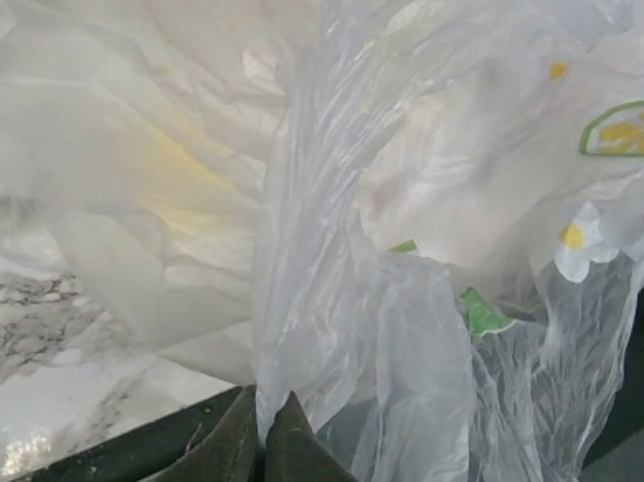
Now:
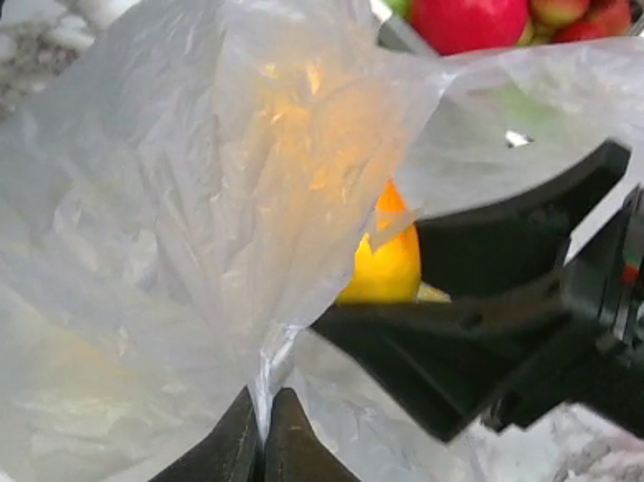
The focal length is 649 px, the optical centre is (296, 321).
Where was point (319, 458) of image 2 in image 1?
on the gripper
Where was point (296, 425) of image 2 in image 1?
on the gripper
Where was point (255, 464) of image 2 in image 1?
on the gripper
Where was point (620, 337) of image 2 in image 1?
moved
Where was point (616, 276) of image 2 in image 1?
moved
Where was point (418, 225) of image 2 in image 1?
out of view
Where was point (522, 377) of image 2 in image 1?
moved
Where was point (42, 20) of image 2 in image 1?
out of view
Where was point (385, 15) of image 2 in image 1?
out of view
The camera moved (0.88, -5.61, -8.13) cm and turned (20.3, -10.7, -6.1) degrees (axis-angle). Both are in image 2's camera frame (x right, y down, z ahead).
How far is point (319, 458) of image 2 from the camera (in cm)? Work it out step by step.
In image 1: it moves with the camera, so can't triangulate
Depth ≈ 9.9 cm
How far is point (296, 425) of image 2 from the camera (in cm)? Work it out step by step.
In image 1: it moves with the camera, so can't triangulate
Depth ≈ 11.6 cm
